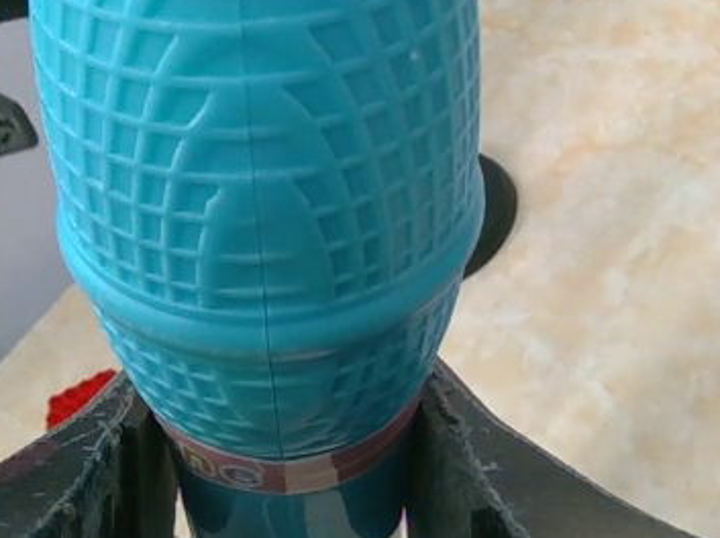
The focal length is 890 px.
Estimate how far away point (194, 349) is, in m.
0.086
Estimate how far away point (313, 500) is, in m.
0.108
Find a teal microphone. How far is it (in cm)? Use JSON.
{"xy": [255, 15], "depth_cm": 6.7}
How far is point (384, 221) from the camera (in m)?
0.080
